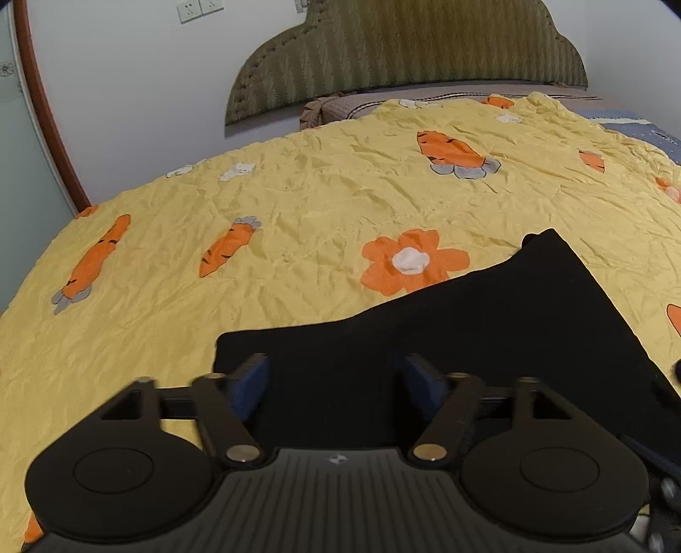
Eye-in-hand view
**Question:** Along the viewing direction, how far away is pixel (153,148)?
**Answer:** approx. 1071mm

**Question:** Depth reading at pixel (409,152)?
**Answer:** approx. 453mm

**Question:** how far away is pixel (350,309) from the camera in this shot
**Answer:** approx. 244mm

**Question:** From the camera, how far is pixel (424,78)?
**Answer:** approx. 1136mm

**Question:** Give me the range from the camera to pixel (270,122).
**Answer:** approx. 1140mm

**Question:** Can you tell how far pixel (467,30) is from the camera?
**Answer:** approx. 1007mm

